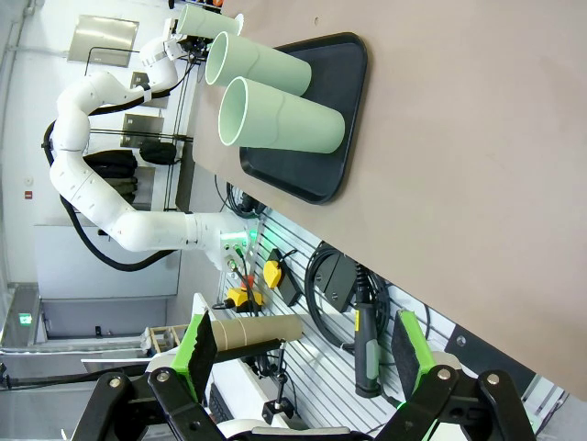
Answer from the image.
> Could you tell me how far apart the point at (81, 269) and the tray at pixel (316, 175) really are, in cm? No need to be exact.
434cm
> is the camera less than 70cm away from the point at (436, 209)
yes
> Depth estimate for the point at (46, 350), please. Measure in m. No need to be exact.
2.78m
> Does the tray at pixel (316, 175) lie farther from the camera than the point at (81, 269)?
no
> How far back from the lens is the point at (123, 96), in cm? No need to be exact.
88cm
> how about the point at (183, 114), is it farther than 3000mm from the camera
yes
